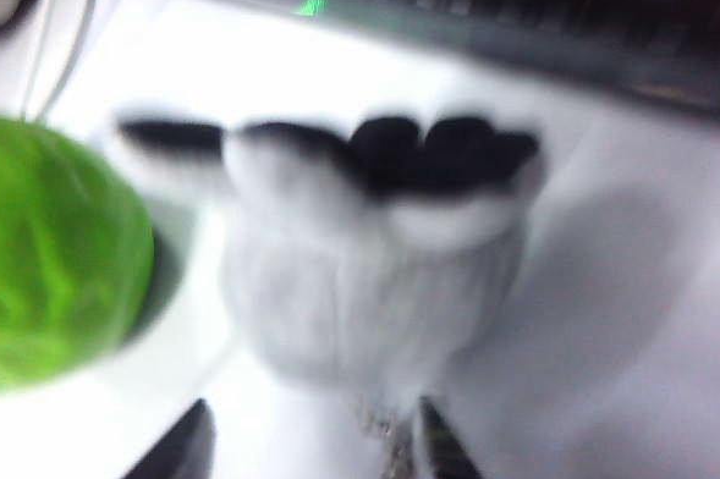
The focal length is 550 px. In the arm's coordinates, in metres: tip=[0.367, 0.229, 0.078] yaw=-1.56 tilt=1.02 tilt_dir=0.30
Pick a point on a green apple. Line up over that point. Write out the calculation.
Green apple: pixel (60, 231)
Where the gripper would land: (413, 411)
Offset right in the picture: about -0.075 m
Offset up in the picture: about 0.040 m
Picture right, in the arm's axes = (cos(yaw), sin(yaw)) = (cos(-1.56), sin(-1.56)) = (0.011, -1.000)
Picture up, in the arm's axes = (-sin(yaw), cos(yaw)) = (1.000, 0.011)
Move = offset right * picture right + offset up * picture up = -0.075 * (0.011, -1.000) + 0.040 * (1.000, 0.011) = (0.039, 0.075) m
New position = tip + move = (0.367, 0.229) + (0.039, 0.075) = (0.406, 0.304) m
Length of the move = sqrt(0.039^2 + 0.075^2) = 0.085 m
Lined up to begin with (within 0.02 m)? 0.085 >= 0.02, so no
